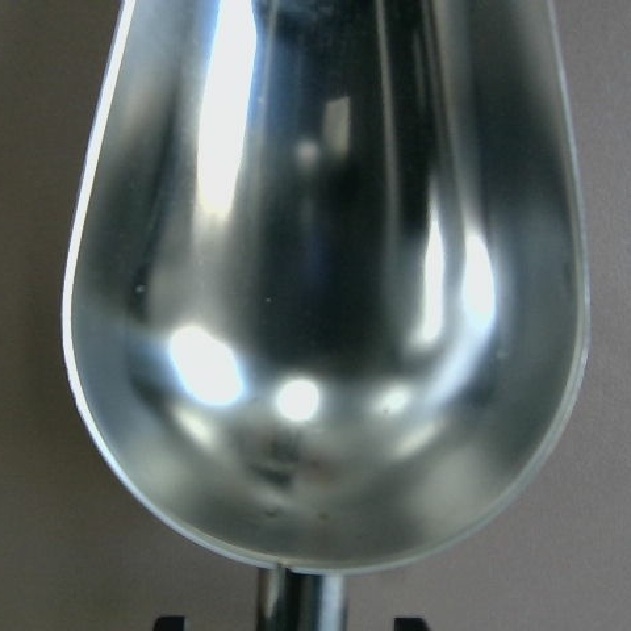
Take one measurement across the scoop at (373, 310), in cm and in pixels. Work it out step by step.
Actual size ≈ 9.7 cm
Edge pixels: (63, 310), (586, 310)
Size in pixels = 586 - 63 = 523 px
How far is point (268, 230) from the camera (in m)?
0.137
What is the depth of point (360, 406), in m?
0.135
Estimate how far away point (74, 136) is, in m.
0.149
